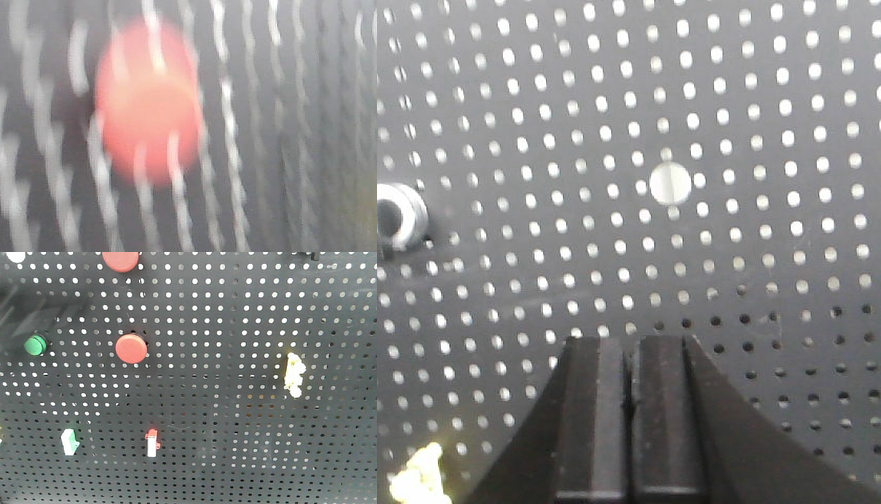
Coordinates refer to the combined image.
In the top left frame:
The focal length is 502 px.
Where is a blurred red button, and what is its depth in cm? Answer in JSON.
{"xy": [147, 102], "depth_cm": 17.7}
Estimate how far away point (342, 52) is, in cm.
26.8
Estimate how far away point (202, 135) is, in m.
0.215
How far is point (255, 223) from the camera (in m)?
0.248
